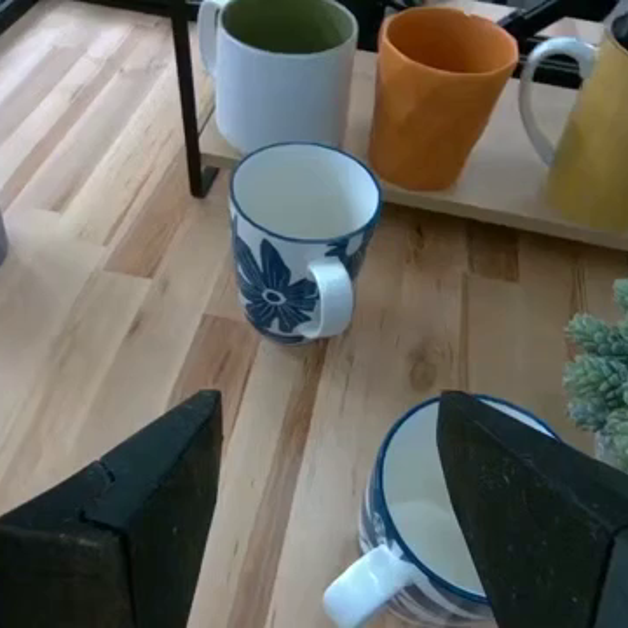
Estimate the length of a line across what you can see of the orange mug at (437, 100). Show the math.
Actual size ~ 8.2 cm
Edge pixels: (376, 70), (486, 124)
Size in pixels = sqrt((486 - 376)**2 + (124 - 70)**2) = 123 px
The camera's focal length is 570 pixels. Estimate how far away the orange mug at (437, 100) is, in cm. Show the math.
Distance from the camera = focal length * actual size / size in pixels = 570 * 8.2 / 123 = 38.0 cm
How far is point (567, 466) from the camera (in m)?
0.074
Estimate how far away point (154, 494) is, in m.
0.066
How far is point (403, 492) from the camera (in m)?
0.305
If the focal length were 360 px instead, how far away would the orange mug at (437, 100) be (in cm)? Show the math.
Distance from the camera = focal length * actual size / size in pixels = 360 * 8.2 / 123 = 24.0 cm
